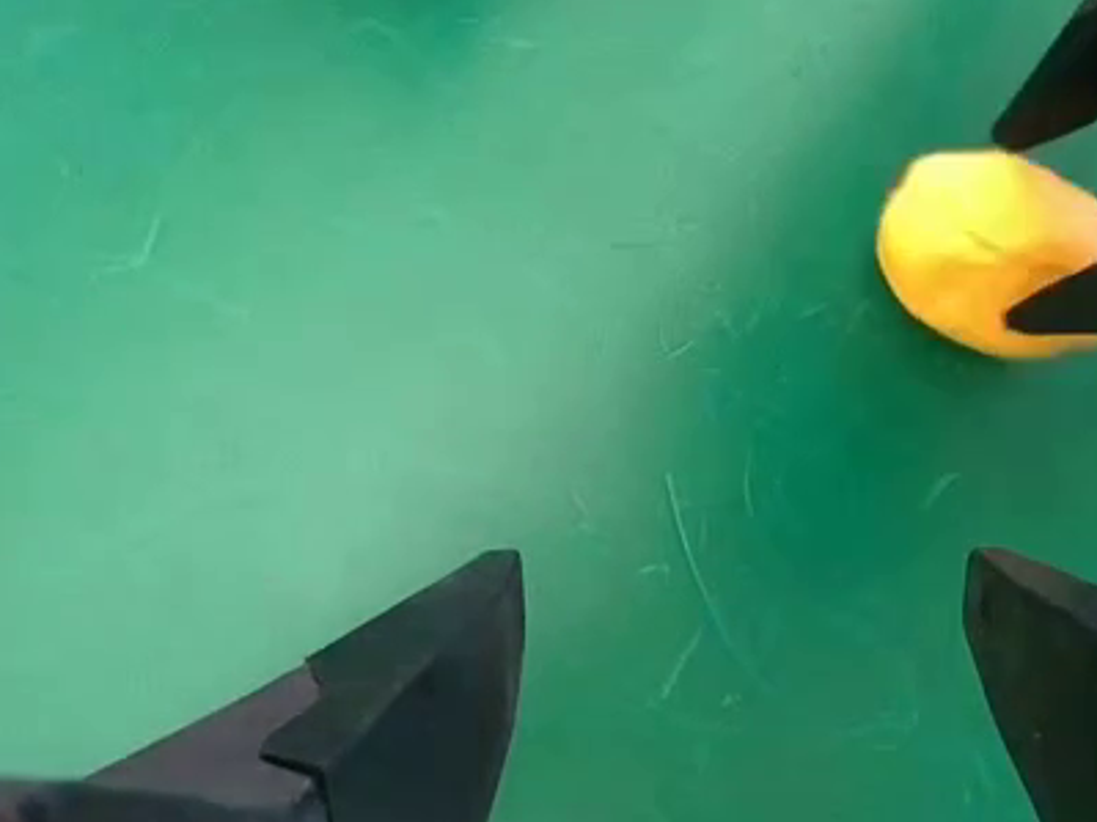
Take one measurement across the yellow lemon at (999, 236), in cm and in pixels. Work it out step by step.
Physical size ≈ 5.3 cm
Endpoints: (982, 351), (1012, 155)
Size in the image = √((1012 - 982)² + (351 - 155)²) = 198 px
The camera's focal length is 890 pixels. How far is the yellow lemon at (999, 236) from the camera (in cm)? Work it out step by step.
Distance from the camera = focal length × physical size / size in the image = 890 × 5.3 / 198 = 23.8 cm
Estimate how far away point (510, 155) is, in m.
0.242
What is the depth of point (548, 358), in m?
0.232
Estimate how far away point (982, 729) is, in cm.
24.2
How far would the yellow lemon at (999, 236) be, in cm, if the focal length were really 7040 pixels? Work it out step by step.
Distance from the camera = focal length × physical size / size in the image = 7040 × 5.3 / 198 = 188.4 cm
